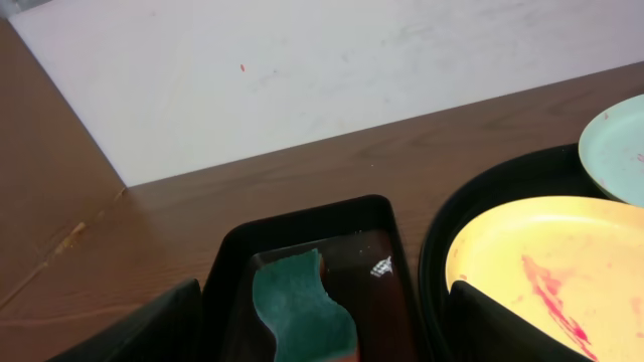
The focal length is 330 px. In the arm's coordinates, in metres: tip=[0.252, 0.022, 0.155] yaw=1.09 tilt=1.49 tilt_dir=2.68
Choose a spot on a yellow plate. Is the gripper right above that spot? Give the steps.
Yellow plate: pixel (548, 266)
Going straight down, the gripper lands: below the image
Error right in the image ≈ 0.145 m
Error up in the image ≈ 0.127 m
Image right, in the arm's axes = (cos(yaw), sin(yaw)) = (cos(1.09), sin(1.09)) = (0.462, 0.887)
Image up, in the arm's axes = (-sin(yaw), cos(yaw)) = (-0.887, 0.462)
Move = error right × image right + error up × image up = 0.145 × (0.462, 0.887) + 0.127 × (-0.887, 0.462) = (-0.046, 0.187) m
Target = tip + move = (0.252, 0.022) + (-0.046, 0.187) = (0.206, 0.209) m
Length of the move = √((-0.046)² + 0.187²) = 0.193 m
Lined up (within 0.02 m)? 0.193 ≥ 0.02, so no
